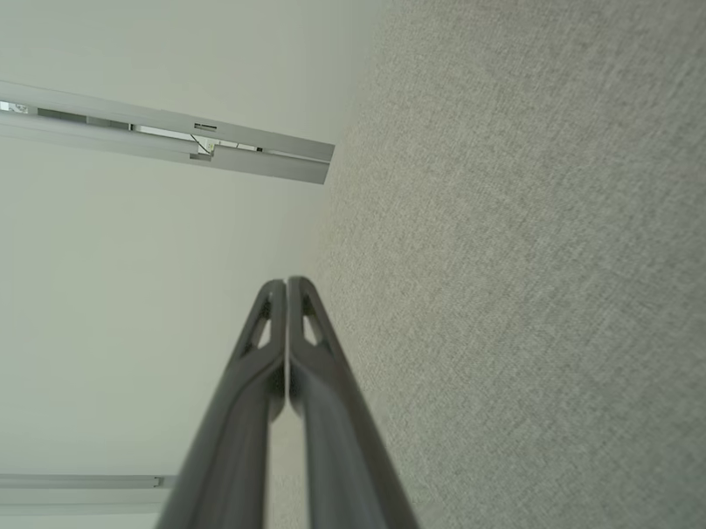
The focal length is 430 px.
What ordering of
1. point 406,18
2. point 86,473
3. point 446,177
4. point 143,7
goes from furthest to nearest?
point 86,473
point 143,7
point 406,18
point 446,177

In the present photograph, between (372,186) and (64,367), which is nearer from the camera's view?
(372,186)

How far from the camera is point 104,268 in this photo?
0.76 meters

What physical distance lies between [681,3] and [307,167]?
0.64 metres

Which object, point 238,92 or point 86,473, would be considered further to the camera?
point 86,473

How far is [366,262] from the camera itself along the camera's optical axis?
0.30 m

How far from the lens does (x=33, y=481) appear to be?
1080 mm

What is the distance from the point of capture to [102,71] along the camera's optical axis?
0.57 meters

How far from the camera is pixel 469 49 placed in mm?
231

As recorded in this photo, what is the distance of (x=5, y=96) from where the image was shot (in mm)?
556

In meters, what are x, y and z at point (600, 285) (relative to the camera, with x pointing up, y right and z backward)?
(-0.007, 0.081, -0.159)

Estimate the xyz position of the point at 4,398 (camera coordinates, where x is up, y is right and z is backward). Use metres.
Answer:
(-0.321, -0.814, -0.886)

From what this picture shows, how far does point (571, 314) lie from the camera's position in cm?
16.7

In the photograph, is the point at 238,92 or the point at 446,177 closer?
the point at 446,177

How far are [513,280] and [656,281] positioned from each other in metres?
0.05

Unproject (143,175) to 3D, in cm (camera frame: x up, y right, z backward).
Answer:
(15.1, -35.2, -68.1)

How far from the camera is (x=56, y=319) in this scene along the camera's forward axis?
79.9cm

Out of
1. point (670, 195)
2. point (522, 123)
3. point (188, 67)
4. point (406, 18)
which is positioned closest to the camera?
point (670, 195)

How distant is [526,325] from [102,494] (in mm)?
1443

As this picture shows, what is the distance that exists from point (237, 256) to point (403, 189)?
606 millimetres

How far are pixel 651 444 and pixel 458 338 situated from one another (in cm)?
8.3

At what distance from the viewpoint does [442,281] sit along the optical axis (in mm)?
228
